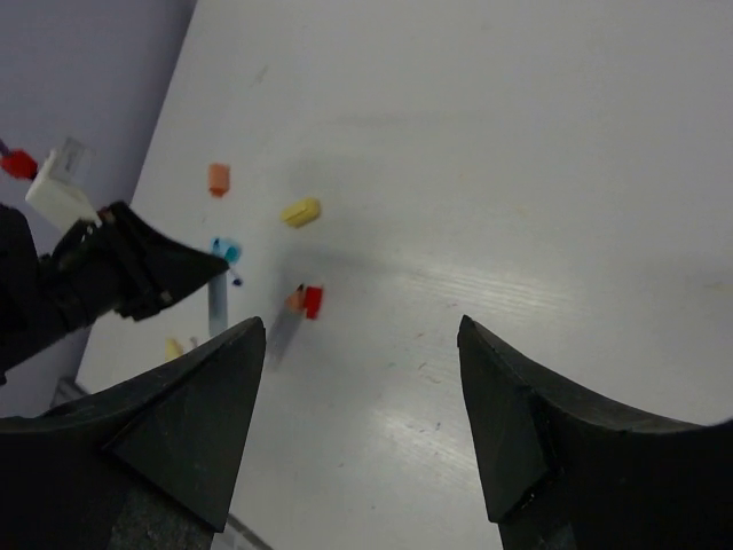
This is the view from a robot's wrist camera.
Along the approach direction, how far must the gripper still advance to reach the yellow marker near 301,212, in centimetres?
29.0cm.
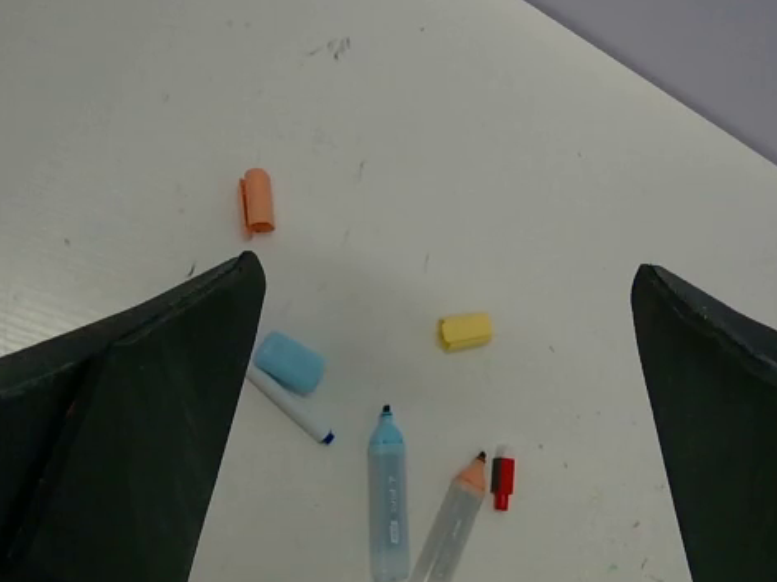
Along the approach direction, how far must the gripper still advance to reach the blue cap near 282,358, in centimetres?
9.3cm.
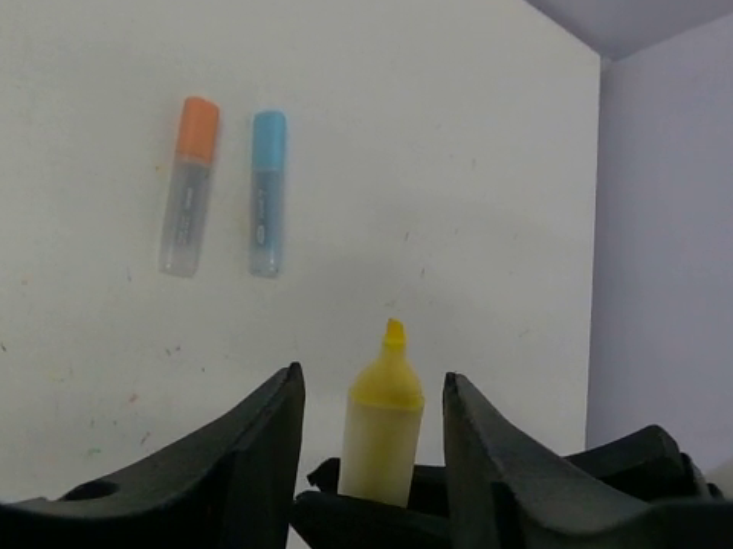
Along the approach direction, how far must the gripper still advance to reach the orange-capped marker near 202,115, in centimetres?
27.1cm.
